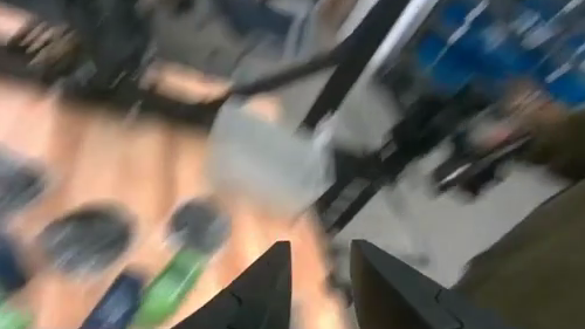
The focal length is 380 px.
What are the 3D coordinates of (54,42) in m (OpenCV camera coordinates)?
(-0.238, -0.122, 0.381)

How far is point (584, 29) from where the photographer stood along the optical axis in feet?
14.210

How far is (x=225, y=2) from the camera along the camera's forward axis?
2.292m

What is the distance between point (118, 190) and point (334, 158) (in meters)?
0.441

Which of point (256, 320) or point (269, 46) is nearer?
point (256, 320)

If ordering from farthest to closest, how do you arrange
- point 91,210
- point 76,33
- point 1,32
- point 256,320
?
point 1,32
point 91,210
point 76,33
point 256,320

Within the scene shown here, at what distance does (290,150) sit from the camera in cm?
67.2

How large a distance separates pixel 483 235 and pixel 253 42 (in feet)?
7.013

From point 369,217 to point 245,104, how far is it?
1743mm

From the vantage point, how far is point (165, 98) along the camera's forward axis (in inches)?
25.58

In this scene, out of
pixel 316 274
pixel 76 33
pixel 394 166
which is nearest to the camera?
pixel 76 33

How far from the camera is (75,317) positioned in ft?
1.156

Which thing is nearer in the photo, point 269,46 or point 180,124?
point 180,124

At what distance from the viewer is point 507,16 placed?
15.063 ft

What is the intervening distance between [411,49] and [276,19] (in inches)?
127.76

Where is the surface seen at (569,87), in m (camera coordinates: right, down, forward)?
(3.253, -0.906, 4.485)

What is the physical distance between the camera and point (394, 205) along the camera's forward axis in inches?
98.81

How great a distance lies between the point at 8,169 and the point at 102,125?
0.501ft

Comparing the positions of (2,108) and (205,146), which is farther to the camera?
(205,146)

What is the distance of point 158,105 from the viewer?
2.053ft

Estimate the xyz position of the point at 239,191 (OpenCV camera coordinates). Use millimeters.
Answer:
(-82, 42, 582)

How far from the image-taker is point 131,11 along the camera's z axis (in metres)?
0.376

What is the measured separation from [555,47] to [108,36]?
5429 mm
